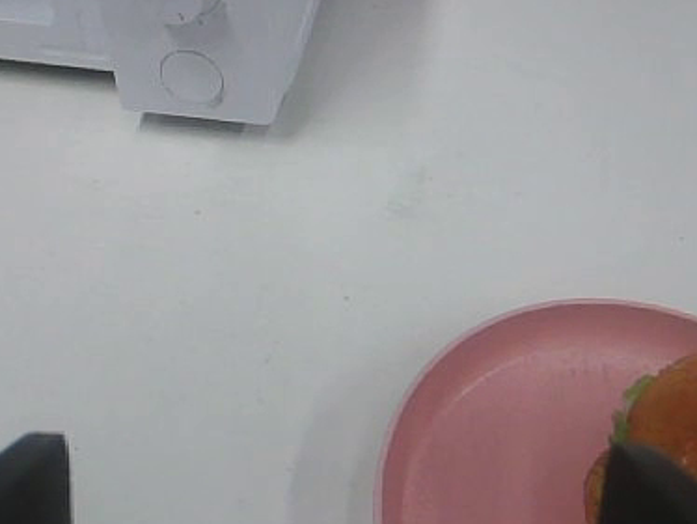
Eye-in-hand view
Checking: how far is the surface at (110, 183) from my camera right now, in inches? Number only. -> 20.5
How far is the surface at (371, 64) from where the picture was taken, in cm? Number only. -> 59.6
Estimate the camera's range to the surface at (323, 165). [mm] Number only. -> 532
